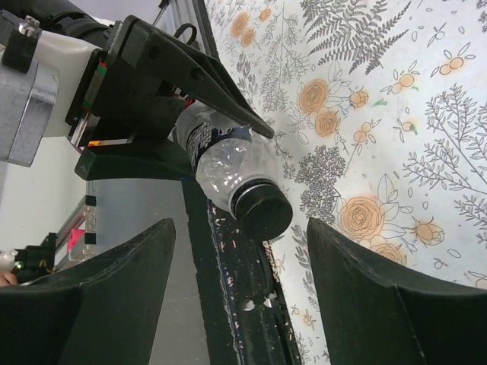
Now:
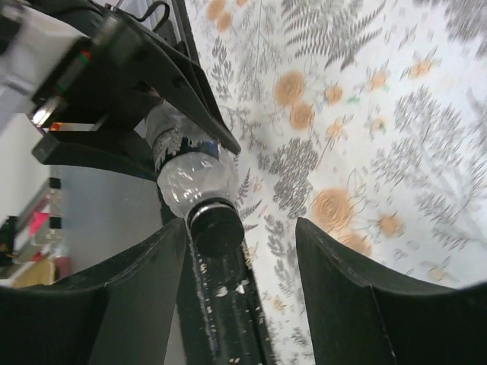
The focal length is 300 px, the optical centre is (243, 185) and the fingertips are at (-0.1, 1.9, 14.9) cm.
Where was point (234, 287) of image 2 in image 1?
[262, 301]
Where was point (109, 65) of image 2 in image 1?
[125, 68]
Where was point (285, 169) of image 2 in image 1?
[312, 178]
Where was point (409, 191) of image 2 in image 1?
[446, 195]
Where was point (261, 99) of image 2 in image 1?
[285, 109]
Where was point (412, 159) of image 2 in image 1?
[448, 161]
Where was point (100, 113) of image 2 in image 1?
[132, 128]
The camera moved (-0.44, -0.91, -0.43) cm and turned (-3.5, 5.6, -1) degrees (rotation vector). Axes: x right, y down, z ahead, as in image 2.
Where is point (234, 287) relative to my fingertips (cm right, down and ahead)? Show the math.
In image 1: (262, 301)
Lens distortion: small
With the camera's turn undone = (262, 301) rotated by (3.5, -5.6, 1) degrees = (231, 280)
Disparity in y = 280 - 287 = -7 px, too small to triangulate
Depth ~ 34.9 cm
Right of the camera = (x - centre x) * depth / focal length = (234 - 243) * 34.9 / 300 = -1.0 cm
Down from the camera = (y - centre y) * depth / focal length = (287 - 185) * 34.9 / 300 = 11.9 cm
From the fingertips = (right, down, depth) - fingertips = (-1.0, 11.9, 34.9) - (-0.1, 1.9, 14.9) = (-0.9, 10.0, 20.0) cm
Between the fingers? no
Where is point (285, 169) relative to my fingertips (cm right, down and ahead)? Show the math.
In image 1: (312, 178)
Lens distortion: small
With the camera's turn undone = (312, 178) rotated by (3.5, -5.6, 1) degrees = (282, 161)
Disparity in y = 161 - 169 = -8 px, too small to triangulate
Depth ~ 32.3 cm
Right of the camera = (x - centre x) * depth / focal length = (285 - 243) * 32.3 / 300 = 4.5 cm
Down from the camera = (y - centre y) * depth / focal length = (169 - 185) * 32.3 / 300 = -1.7 cm
From the fingertips = (right, down, depth) - fingertips = (4.5, -1.7, 32.3) - (-0.1, 1.9, 14.9) = (4.6, -3.6, 17.4) cm
Between the fingers? no
